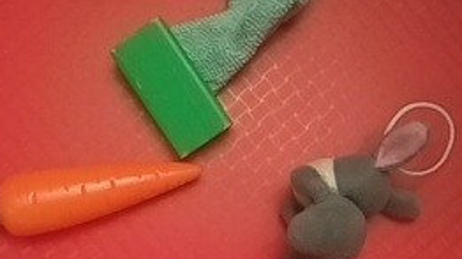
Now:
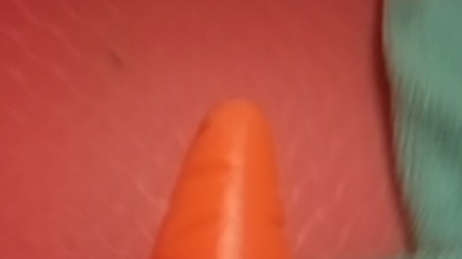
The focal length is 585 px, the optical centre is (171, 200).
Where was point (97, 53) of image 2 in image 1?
out of view
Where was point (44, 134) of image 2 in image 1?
out of view
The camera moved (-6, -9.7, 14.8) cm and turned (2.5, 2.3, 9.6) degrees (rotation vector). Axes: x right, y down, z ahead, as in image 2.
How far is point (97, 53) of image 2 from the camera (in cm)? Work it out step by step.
In image 1: out of view, so can't triangulate
Depth by eye ≈ 16.5 cm
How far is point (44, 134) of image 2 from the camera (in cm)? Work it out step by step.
In image 1: out of view, so can't triangulate
Depth by eye ≈ 16.3 cm
